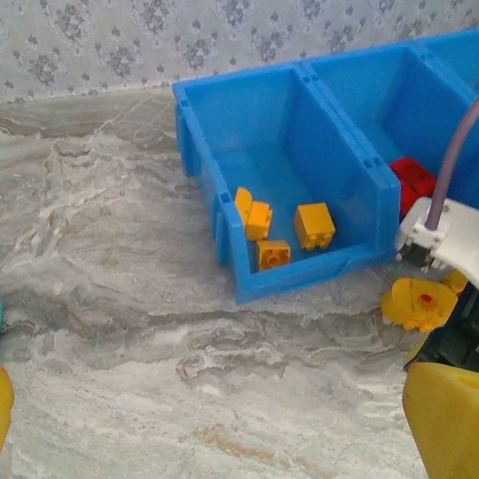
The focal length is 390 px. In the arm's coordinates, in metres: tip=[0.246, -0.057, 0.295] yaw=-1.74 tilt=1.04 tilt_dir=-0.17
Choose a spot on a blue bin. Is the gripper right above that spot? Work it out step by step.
Blue bin: pixel (311, 130)
Where the gripper would land: (205, 471)
Offset right in the image ≈ 0.120 m
Offset up in the image ≈ 0.327 m
Image right, in the arm's axes = (cos(yaw), sin(yaw)) = (cos(-1.74), sin(-1.74)) = (-0.168, -0.986)
Image up, in the arm's axes = (-sin(yaw), cos(yaw)) = (0.986, -0.168)
Move = offset right · image right + offset up · image up = 0.120 · (-0.168, -0.986) + 0.327 · (0.986, -0.168) = (0.302, -0.173) m
New position = tip + move = (0.246, -0.057) + (0.302, -0.173) = (0.548, -0.230) m
Distance to move = √(0.302² + (-0.173)²) = 0.348 m
Lined up (within 0.02 m)? 0.348 ≥ 0.02, so no
